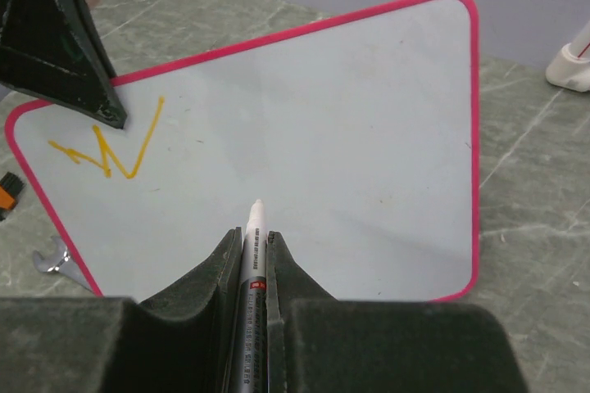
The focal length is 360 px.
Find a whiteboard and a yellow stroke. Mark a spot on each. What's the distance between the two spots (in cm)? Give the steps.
Whiteboard: at (315, 119), depth ≈ 27.6 cm
Yellow stroke: at (75, 155), depth ≈ 26.6 cm
Offset in the image plane ≈ 18.3 cm
Depth offset = 27.6 − 26.6 = 1.0 cm
Distance = √(offset in the image plane² + depth offset²) = √(18.3² + 1.0²) = 18.3 cm
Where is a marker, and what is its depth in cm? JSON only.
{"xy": [247, 374], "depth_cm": 8.3}
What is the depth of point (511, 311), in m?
0.361
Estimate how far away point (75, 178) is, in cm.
27.2
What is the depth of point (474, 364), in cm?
3.0
